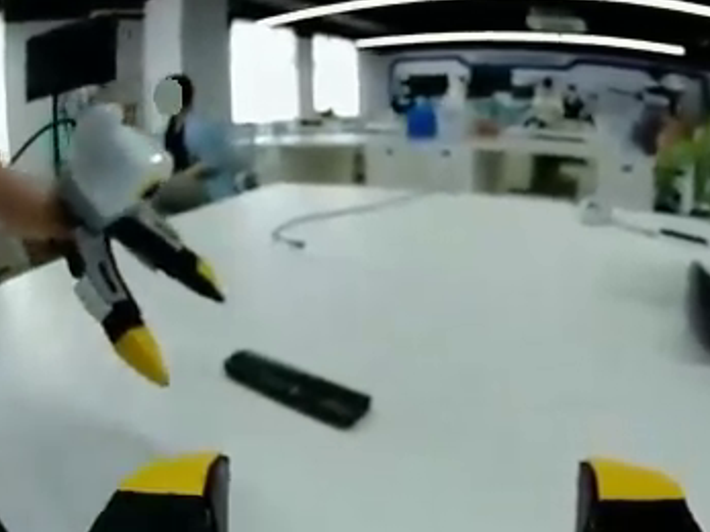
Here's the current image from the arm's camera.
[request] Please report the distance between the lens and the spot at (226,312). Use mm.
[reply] 523
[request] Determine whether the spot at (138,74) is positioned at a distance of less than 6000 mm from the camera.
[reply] yes
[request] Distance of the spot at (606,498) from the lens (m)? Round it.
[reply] 0.07
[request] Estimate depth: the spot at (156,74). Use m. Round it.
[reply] 3.43
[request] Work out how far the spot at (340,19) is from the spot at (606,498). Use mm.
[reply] 5879
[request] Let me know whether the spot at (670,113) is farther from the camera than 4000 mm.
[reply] no
